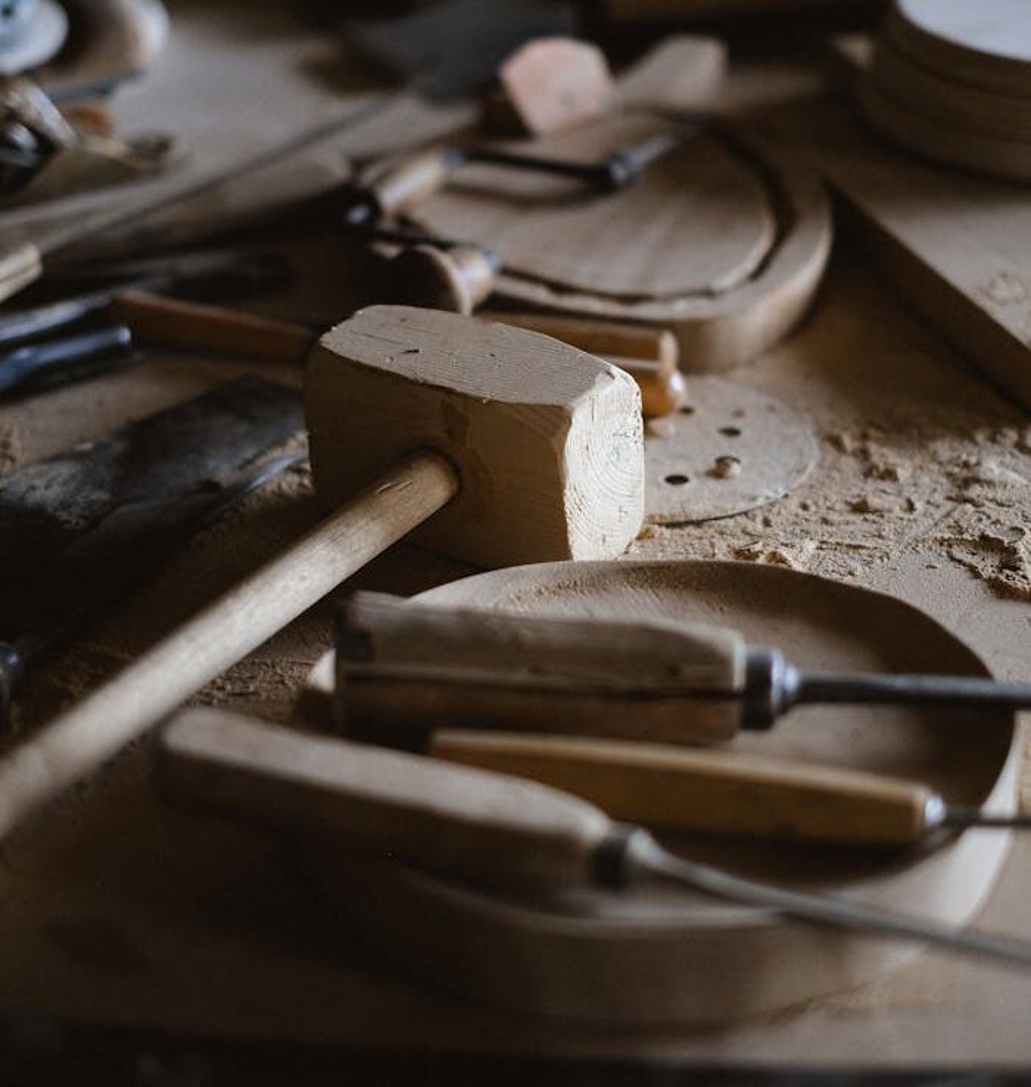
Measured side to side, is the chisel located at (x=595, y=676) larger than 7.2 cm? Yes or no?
No
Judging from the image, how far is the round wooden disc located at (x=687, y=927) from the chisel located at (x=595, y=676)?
8.3 cm
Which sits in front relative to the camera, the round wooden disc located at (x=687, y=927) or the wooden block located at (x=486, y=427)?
The round wooden disc
